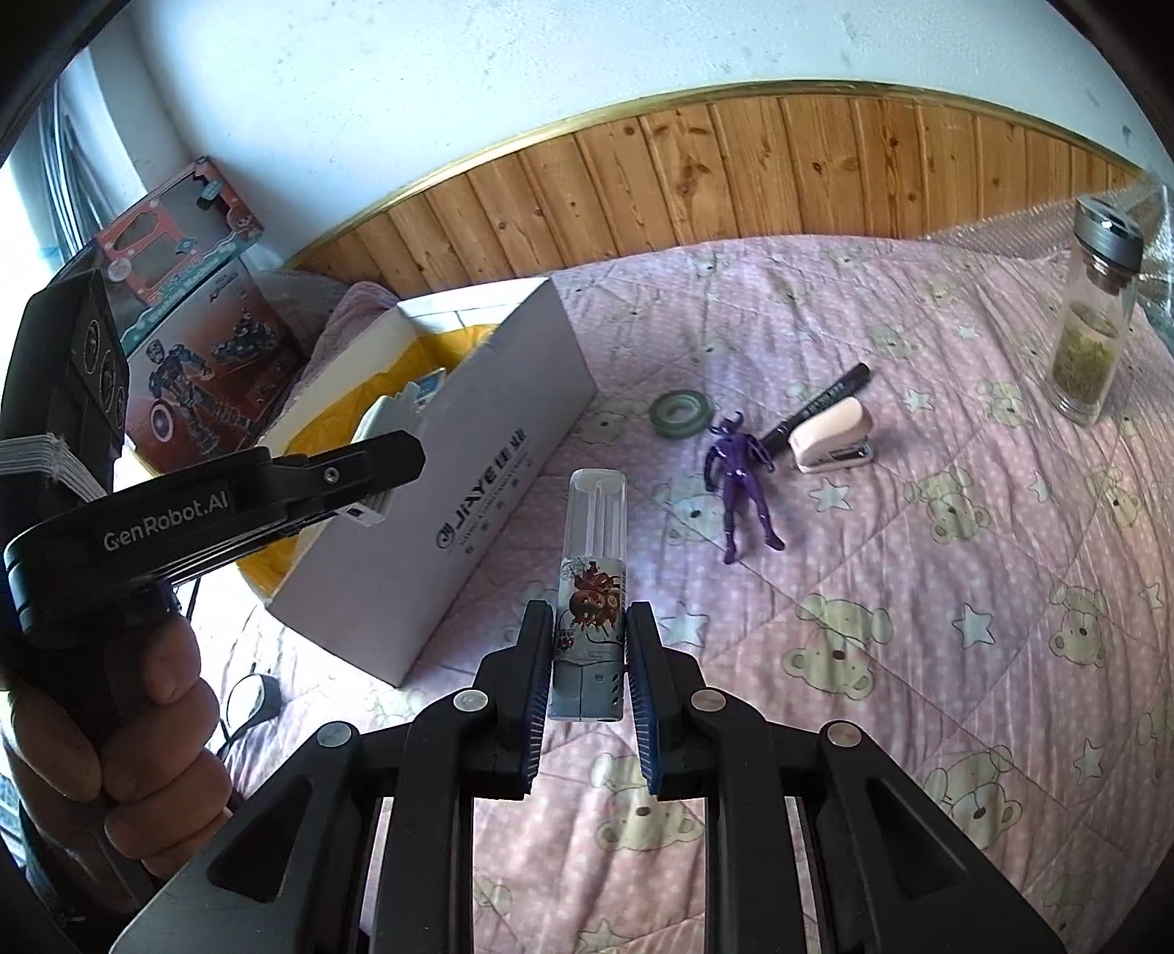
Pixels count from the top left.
Q1. Do you think the tape roll is narrow enough for the gripper fingers if they open to 11 cm?
A1. yes

Q2. Against the printed label, is the pink stapler positioned right or left in this shot?
A2. right

Q3. versus the tape roll, is the printed label farther or closer in camera depth?
A3. closer

Q4. The tape roll @ <681, 412> needs to end up where the pink stapler @ <833, 437> is; how far left/right, up/down and forward/back should it go by the camera's axes?
A4. 8.0 cm to the right, then 3.0 cm down, then 9.7 cm back

Q5. Vertical direction only, in the image: which way is the printed label from the tape roll, up or down?
A5. down

